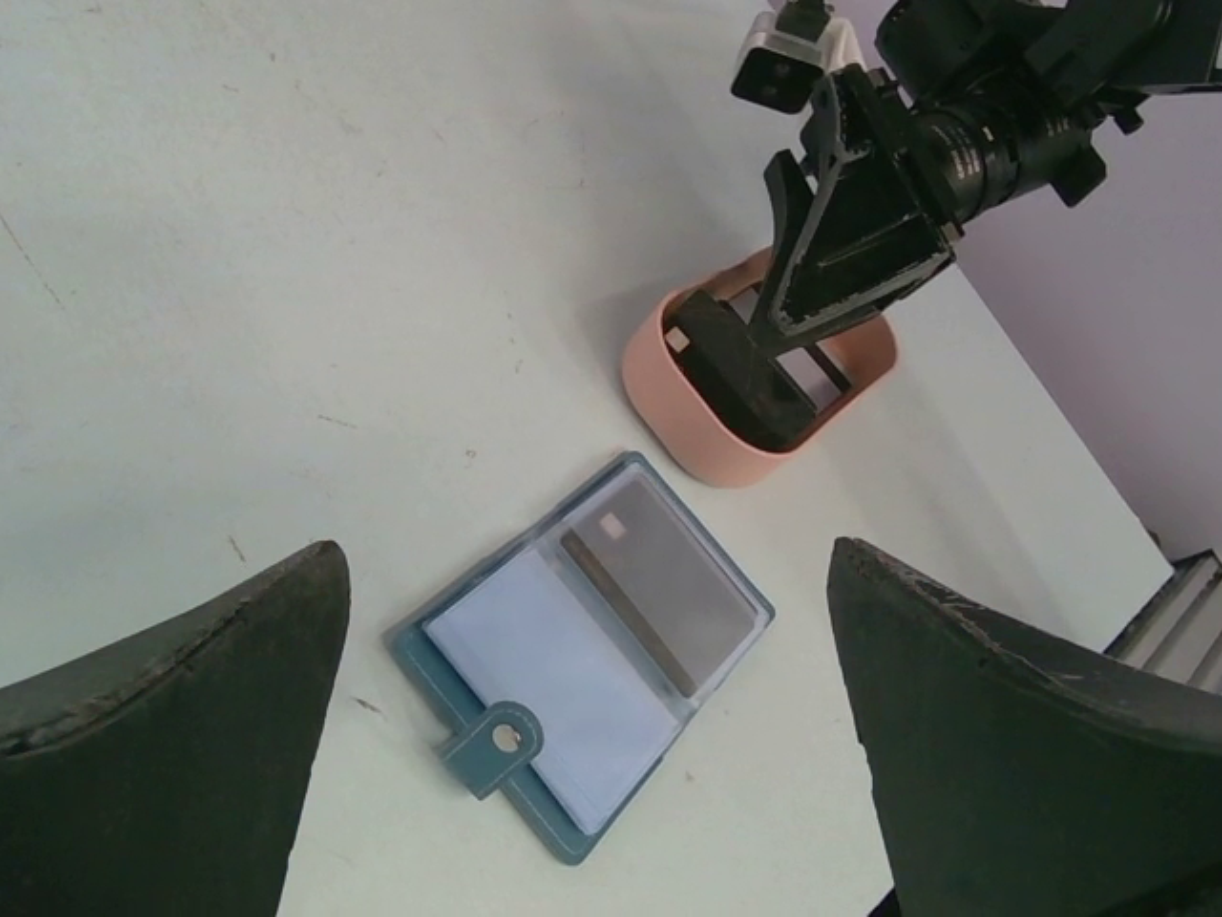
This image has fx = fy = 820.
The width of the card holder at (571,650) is 102 mm.
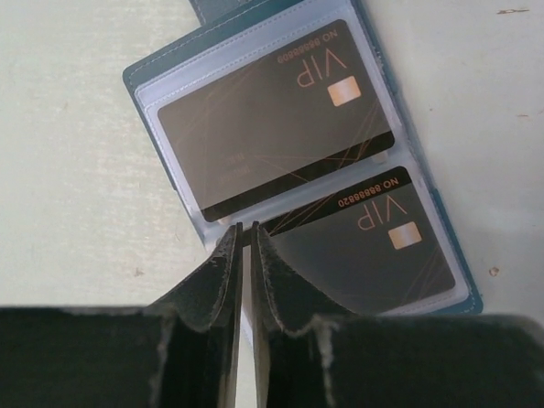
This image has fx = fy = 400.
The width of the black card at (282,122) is 53 mm.
